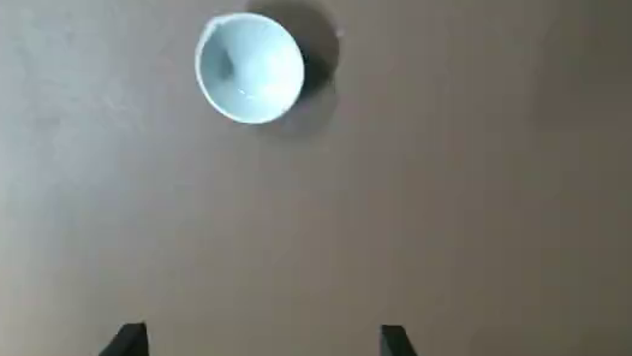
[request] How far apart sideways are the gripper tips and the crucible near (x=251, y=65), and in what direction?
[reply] 1.8 cm to the left
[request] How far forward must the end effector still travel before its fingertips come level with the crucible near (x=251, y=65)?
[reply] 15.1 cm
